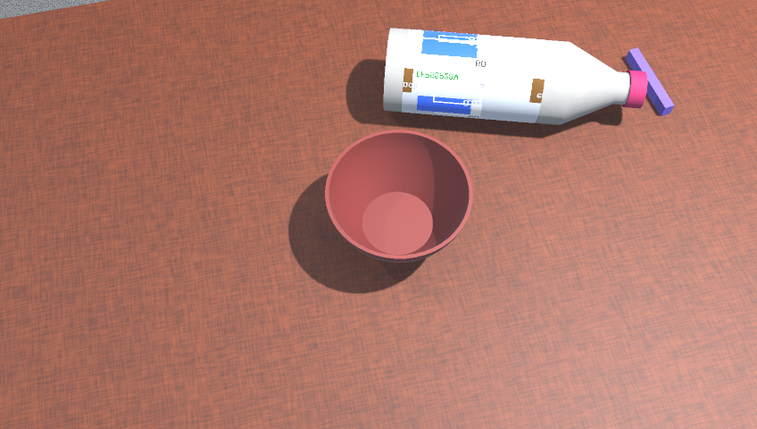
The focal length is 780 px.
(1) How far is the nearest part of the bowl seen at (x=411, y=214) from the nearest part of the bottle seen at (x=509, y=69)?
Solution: 4.4 cm
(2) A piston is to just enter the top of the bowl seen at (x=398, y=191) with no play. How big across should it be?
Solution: 10.2 cm
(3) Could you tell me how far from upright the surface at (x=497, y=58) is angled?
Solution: 79°
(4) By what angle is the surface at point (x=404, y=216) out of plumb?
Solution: 90°
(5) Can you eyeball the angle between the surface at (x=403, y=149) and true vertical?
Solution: 22°
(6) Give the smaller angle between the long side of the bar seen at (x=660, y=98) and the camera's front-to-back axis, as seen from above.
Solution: 19°
